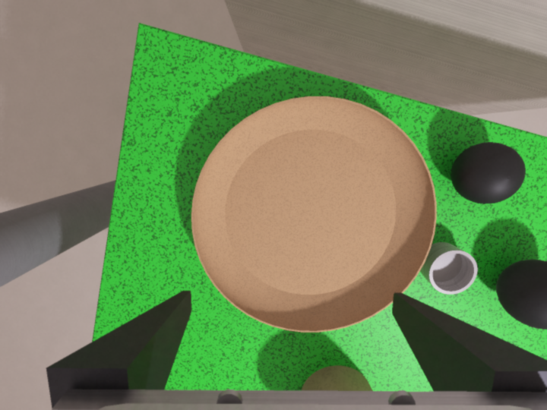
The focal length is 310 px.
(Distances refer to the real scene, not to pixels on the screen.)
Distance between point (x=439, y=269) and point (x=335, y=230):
120 millimeters
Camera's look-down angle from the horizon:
77 deg
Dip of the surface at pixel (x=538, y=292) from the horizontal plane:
49 deg
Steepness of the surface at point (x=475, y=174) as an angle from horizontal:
50 deg
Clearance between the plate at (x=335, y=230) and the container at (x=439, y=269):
12 millimeters
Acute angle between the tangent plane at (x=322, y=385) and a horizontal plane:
86 deg
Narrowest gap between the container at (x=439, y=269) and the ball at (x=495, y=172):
49 millimeters
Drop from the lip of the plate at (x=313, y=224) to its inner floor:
27 millimeters
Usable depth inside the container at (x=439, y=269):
20 millimeters
